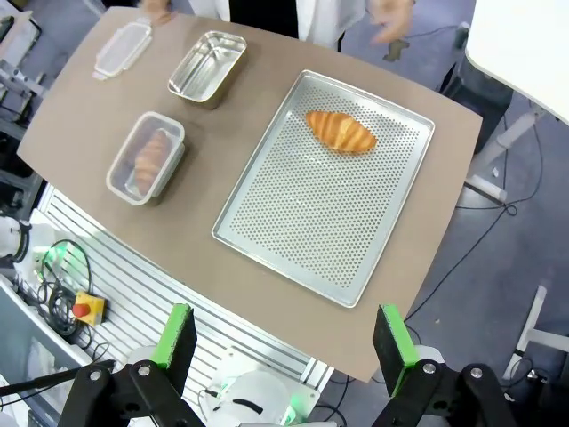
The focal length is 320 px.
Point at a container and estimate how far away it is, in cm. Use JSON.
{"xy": [204, 75], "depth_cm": 69.8}
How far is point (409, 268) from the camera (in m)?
0.565
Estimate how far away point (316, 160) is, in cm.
62.4
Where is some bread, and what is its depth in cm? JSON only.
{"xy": [151, 157], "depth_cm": 64.6}
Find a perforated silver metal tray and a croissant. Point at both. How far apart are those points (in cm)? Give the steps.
Perforated silver metal tray: pixel (311, 211), depth ≈ 60.8 cm
Croissant: pixel (336, 129), depth ≈ 58.2 cm
Gap in the image plane ≈ 15.9 cm
Depth gap = 60.8 - 58.2 = 2.6 cm
Total distance = √(gap in the image plane² + depth gap²) = √(15.9² + 2.6²) = 16.1 cm
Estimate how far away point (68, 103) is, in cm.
76.8
